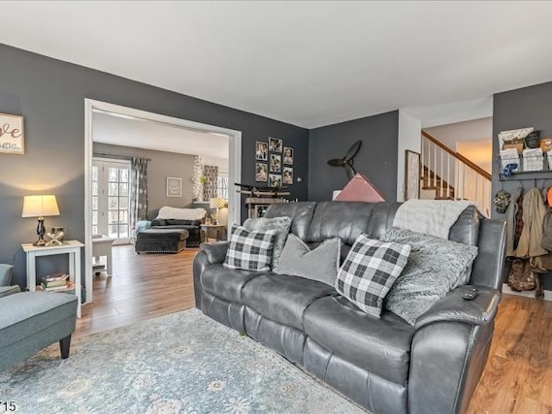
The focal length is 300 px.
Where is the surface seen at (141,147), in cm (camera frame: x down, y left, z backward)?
(-147, 335, -731)

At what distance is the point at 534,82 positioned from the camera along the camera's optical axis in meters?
3.40

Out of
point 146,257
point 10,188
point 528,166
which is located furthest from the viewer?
point 146,257

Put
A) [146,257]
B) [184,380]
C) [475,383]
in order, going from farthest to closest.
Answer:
1. [146,257]
2. [184,380]
3. [475,383]

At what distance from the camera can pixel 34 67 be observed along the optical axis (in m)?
2.76

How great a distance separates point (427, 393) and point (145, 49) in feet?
10.6

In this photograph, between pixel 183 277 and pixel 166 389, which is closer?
pixel 166 389

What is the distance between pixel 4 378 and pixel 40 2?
8.05 feet

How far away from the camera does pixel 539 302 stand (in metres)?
3.32

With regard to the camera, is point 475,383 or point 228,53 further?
point 228,53

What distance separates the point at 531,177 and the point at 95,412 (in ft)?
15.2

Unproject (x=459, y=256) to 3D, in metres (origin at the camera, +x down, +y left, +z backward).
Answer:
(0.27, -1.01, -1.64)

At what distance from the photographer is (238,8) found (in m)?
2.08

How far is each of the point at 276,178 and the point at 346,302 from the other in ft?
11.8

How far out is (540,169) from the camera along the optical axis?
339 centimetres

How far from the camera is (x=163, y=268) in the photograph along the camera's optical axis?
4.73m

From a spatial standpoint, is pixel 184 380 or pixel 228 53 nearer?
pixel 184 380

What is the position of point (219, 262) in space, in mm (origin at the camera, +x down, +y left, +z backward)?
(496, 506, -2652)

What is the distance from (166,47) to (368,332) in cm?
277

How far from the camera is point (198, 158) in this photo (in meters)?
8.44

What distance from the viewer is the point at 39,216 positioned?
274 cm

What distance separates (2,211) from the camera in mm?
2614

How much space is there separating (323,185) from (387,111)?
169 centimetres
